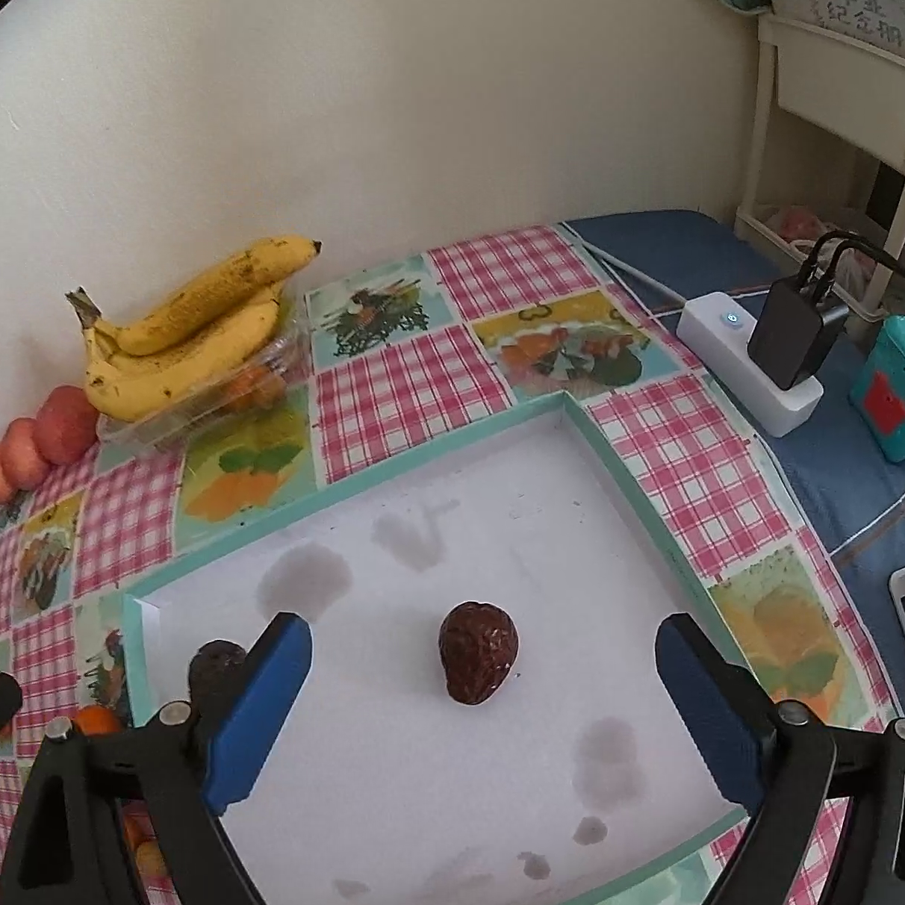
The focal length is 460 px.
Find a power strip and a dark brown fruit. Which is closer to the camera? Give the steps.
Power strip: pixel (716, 328), depth ≈ 26.6 cm
Dark brown fruit: pixel (480, 644), depth ≈ 17.8 cm
Comparison: 17.8 < 26.6
Closer: dark brown fruit
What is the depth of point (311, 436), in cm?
28.2
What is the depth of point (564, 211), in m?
0.39
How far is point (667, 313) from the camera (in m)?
0.31
